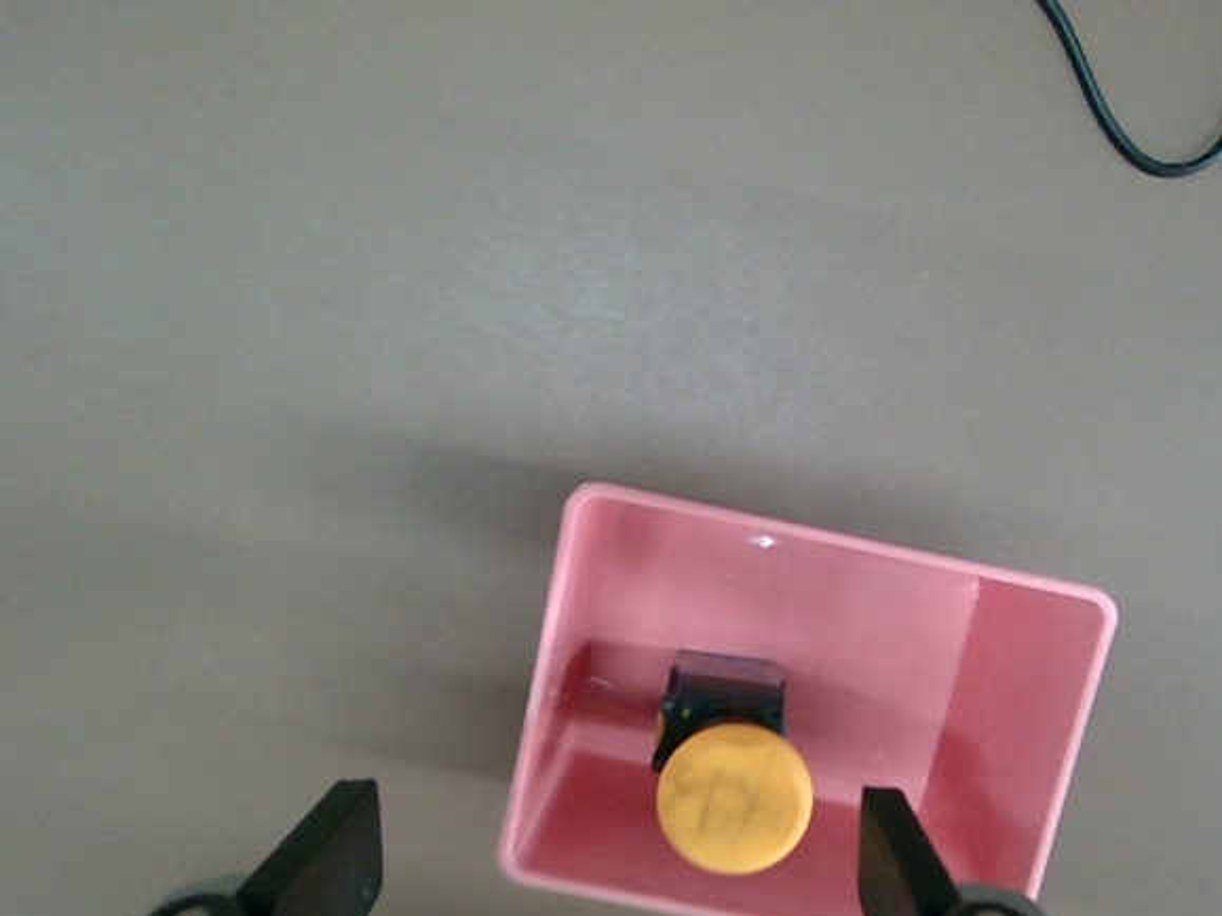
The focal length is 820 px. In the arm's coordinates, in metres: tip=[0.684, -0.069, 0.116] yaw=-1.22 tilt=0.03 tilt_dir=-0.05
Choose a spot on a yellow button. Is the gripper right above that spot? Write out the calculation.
Yellow button: pixel (731, 803)
Going straight down, the gripper lands at: (642, 655)
Gap right in the picture ~ 0.024 m
Gap up in the picture ~ -0.016 m
Picture right, in the arm's axes = (cos(yaw), sin(yaw)) = (cos(-1.22), sin(-1.22)) = (0.344, -0.939)
Picture up, in the arm's axes = (-sin(yaw), cos(yaw)) = (0.939, 0.344)
Move = gap right * picture right + gap up * picture up = 0.024 * (0.344, -0.939) + (-0.016) * (0.939, 0.344) = (-0.007, -0.028) m
Target = tip + move = (0.684, -0.069) + (-0.007, -0.028) = (0.677, -0.097) m
Distance to move = sqrt((-0.007)**2 + (-0.028)**2) = 0.029 m
Lined up (within 0.02 m)? 0.029 >= 0.02, so no
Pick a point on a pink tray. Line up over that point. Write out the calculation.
Pink tray: pixel (1012, 718)
Going straight down, the gripper lands at: (642, 655)
Gap right in the picture ~ 0.111 m
Gap up in the picture ~ -0.011 m
Picture right, in the arm's axes = (cos(yaw), sin(yaw)) = (cos(-1.22), sin(-1.22)) = (0.344, -0.939)
Picture up, in the arm's axes = (-sin(yaw), cos(yaw)) = (0.939, 0.344)
Move = gap right * picture right + gap up * picture up = 0.111 * (0.344, -0.939) + (-0.011) * (0.939, 0.344) = (0.028, -0.108) m
Target = tip + move = (0.684, -0.069) + (0.028, -0.108) = (0.712, -0.177) m
Distance to move = sqrt(0.028**2 + (-0.108)**2) = 0.112 m
Lined up to begin with (within 0.02 m)? 0.112 >= 0.02, so no
